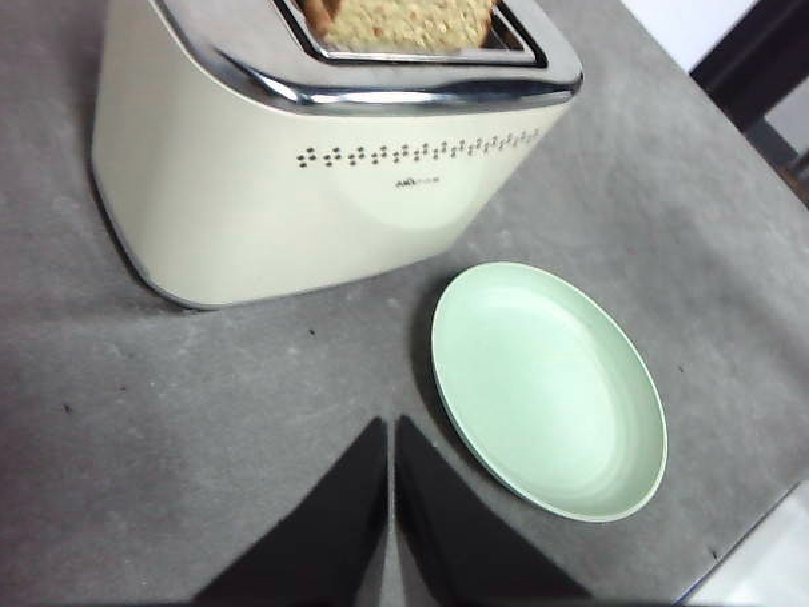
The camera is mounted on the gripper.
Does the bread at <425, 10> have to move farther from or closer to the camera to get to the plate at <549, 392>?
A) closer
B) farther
B) farther

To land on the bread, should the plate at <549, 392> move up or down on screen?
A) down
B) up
B) up

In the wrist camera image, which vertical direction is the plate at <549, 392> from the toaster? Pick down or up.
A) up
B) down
B) down

